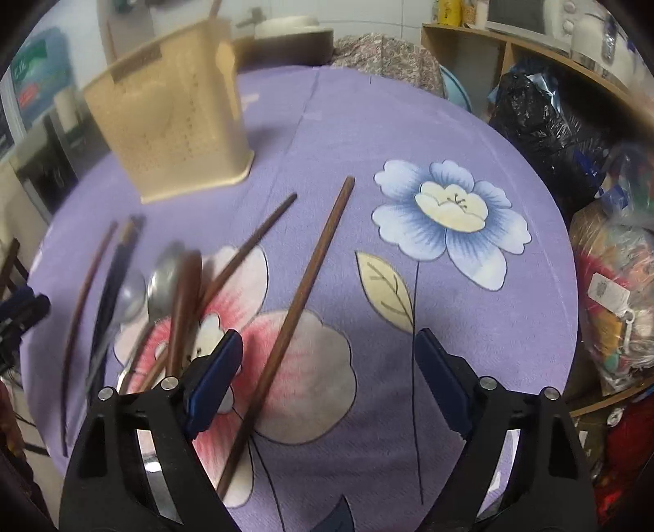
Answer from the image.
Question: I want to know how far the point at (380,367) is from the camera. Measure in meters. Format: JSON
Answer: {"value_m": 0.118}

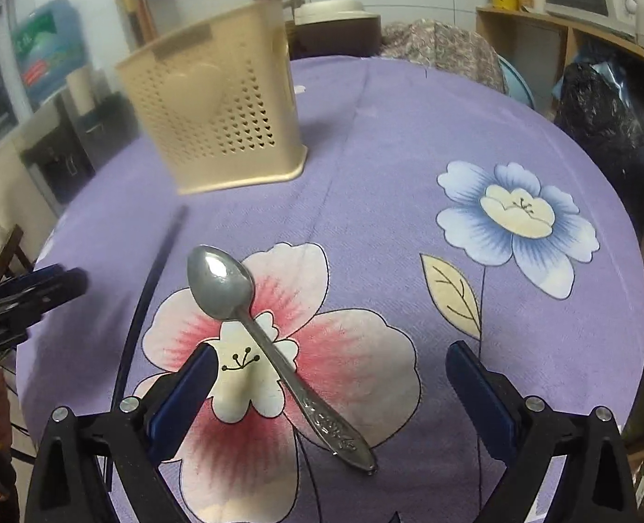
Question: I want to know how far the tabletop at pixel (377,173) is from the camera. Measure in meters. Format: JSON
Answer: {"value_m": 0.229}

